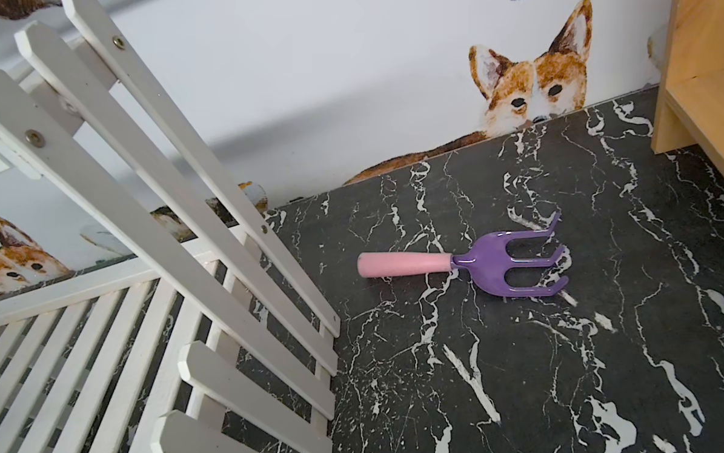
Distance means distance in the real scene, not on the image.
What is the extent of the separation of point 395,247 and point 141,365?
25.5cm

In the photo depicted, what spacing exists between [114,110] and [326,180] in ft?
1.30

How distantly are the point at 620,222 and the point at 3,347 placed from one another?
1.853 ft

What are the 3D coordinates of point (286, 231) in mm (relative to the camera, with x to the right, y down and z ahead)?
(-95, 9, 568)

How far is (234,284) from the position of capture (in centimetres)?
29.2

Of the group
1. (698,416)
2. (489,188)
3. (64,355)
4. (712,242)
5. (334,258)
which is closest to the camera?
(698,416)

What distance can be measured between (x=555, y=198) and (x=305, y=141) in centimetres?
33.6

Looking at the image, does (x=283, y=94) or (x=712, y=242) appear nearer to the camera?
(x=712, y=242)

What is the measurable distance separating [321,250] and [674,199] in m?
0.38

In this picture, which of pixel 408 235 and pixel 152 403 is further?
pixel 408 235

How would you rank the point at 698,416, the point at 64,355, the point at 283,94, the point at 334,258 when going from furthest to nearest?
1. the point at 283,94
2. the point at 334,258
3. the point at 64,355
4. the point at 698,416

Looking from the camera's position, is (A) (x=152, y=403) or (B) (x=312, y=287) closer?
(A) (x=152, y=403)

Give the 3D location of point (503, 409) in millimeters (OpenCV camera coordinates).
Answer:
(111, 134, 296)

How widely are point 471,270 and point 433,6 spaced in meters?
0.28

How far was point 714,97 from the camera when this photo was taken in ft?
1.03

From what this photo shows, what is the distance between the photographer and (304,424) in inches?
12.22

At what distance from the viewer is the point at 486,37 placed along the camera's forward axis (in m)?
0.48

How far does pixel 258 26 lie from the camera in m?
0.50

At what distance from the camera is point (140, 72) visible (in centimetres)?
25.7

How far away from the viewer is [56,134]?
0.20 meters

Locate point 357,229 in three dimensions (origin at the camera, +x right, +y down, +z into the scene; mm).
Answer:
(-1, 6, 510)

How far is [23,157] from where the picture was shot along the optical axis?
188 millimetres

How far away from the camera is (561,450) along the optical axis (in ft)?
0.85
